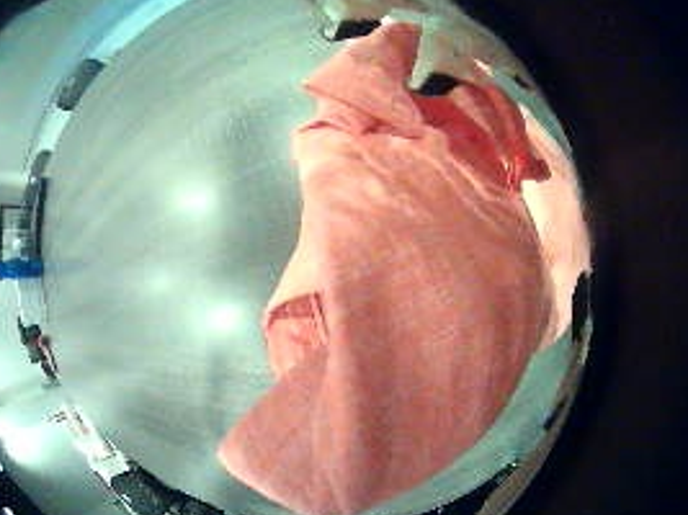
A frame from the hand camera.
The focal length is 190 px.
**How far away does pixel <191, 372> sit from the point where this was shot? Reply in plain English.**
4.7 inches or so.

**Checking: how far is pixel <251, 274> from pixel <143, 338>? Reply in plain English.**
I get 6.4 inches.

**Looking at this photo, what's the depth of pixel <171, 137>? Reply in plain English.**
Approximately 4.8 inches.

**Tell me how far into the scene pixel <140, 294> sits, measured from the camera. Reply in plain English.**
That's 4.6 inches.

**How far does pixel <251, 274> lie from the point of view of this shot? Reply in plain English.**
Close to 4.9 inches.

